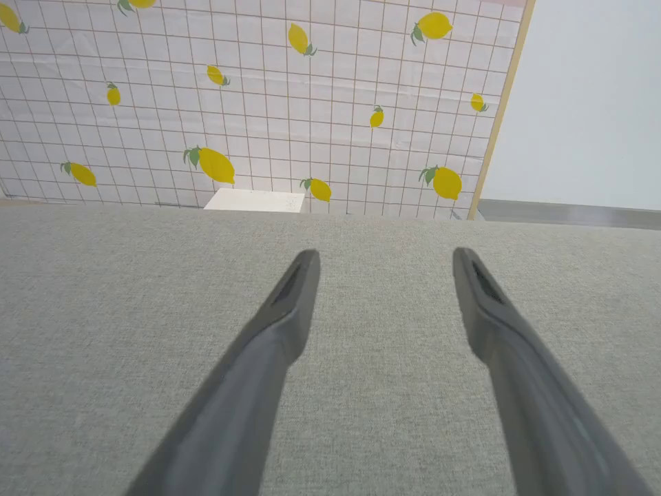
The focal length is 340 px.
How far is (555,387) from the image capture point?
0.193 ft

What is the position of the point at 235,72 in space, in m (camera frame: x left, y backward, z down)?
(0.191, -0.698, -0.355)

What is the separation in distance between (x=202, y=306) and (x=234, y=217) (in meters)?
0.134

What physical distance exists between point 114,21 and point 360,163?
1.787 feet

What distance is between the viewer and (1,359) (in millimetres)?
213

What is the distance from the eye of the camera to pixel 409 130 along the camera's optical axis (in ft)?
2.428

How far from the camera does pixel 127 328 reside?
0.764 feet

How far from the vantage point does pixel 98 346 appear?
0.221 metres

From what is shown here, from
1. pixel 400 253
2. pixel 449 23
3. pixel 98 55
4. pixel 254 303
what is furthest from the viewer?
pixel 98 55

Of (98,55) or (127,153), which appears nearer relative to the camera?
(98,55)

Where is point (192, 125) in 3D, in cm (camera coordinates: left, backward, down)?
(30.0, -76.8, -26.8)

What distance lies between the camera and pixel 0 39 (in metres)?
0.685

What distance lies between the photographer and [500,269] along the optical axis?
0.952ft

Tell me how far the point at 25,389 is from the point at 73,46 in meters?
0.758

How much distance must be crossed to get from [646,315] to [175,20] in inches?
32.95

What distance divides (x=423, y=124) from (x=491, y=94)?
0.518 ft

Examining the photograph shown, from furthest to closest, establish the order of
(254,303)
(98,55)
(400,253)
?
(98,55) → (400,253) → (254,303)

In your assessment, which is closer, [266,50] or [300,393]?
[300,393]

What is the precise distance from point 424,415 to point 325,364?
0.064 metres

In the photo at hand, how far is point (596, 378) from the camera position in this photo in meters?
0.200

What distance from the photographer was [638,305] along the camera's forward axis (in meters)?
0.257

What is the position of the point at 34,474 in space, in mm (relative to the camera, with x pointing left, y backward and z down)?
(134, -163, 102)

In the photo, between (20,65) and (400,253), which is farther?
(20,65)
